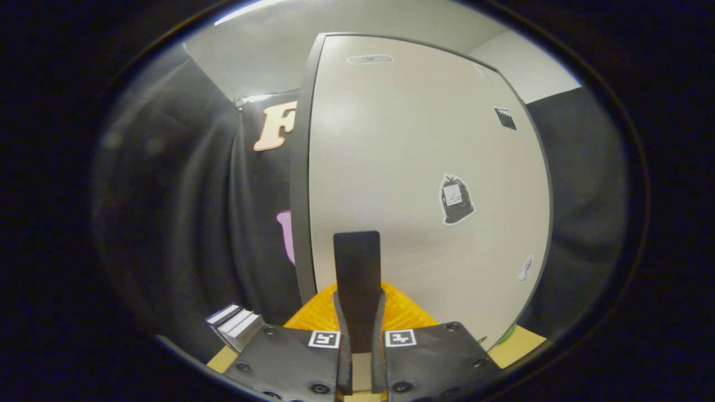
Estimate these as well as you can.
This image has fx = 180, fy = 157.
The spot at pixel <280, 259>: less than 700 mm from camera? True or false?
true
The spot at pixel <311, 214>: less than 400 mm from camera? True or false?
true
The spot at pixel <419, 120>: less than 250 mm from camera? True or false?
true
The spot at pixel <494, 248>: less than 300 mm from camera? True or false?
true
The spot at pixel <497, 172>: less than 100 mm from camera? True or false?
false
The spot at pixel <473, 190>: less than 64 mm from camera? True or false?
false
